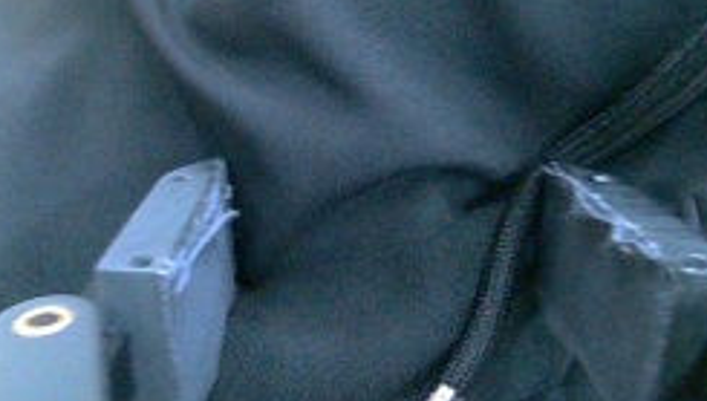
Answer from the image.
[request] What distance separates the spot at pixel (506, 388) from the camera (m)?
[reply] The camera sees the spot at pixel (506, 388) at a depth of 0.110 meters.
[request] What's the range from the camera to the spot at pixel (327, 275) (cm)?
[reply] Looking through the camera, the spot at pixel (327, 275) is about 10.2 centimeters away.
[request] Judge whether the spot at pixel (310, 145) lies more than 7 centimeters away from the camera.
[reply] yes
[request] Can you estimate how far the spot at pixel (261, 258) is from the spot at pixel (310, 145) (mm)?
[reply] In the real scene, the spot at pixel (310, 145) and the spot at pixel (261, 258) are separated by 21 millimeters, point to point.
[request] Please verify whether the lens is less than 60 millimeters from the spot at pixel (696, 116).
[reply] no
